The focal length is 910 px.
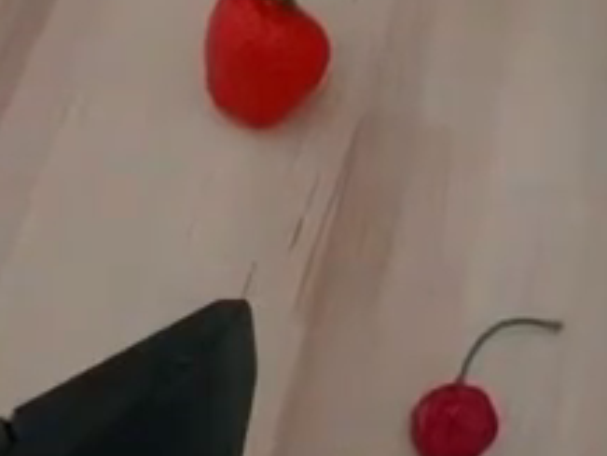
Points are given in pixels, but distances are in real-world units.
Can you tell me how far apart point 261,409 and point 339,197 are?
0.070 metres

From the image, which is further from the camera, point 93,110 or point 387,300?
point 93,110

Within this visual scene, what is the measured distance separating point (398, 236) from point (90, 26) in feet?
0.415

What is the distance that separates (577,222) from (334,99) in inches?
3.58

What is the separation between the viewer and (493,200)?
291 mm

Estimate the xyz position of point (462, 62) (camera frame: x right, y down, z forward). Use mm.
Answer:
(56, -57, 308)

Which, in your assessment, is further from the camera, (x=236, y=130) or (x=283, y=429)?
(x=236, y=130)

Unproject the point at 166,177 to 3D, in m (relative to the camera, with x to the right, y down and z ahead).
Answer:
(-0.042, -0.016, 0.300)

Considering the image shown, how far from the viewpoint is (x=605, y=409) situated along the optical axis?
10.53 inches

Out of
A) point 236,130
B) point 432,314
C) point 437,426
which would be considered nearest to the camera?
point 437,426

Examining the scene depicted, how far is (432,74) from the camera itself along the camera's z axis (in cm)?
30.7

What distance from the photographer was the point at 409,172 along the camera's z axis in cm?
29.6

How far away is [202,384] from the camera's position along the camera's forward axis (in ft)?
0.306

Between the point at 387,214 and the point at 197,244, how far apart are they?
0.060 metres

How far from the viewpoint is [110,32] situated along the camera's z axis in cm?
31.8

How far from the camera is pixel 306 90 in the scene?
0.292 meters

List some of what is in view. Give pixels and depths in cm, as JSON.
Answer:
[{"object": "stemmed cherry", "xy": [460, 423], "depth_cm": 25.8}, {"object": "strawberry", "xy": [267, 51], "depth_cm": 28.2}]

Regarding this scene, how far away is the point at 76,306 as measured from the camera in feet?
0.944
